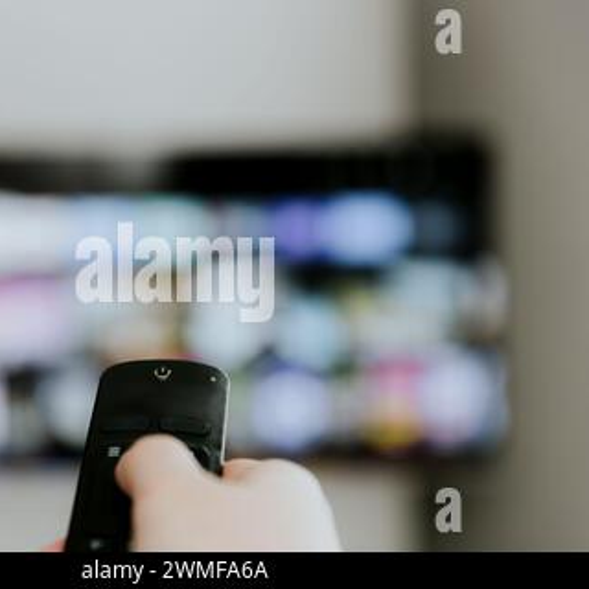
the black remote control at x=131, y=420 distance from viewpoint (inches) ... 21
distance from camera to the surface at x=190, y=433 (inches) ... 21
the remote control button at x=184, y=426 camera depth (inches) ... 21
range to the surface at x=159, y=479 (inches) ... 19
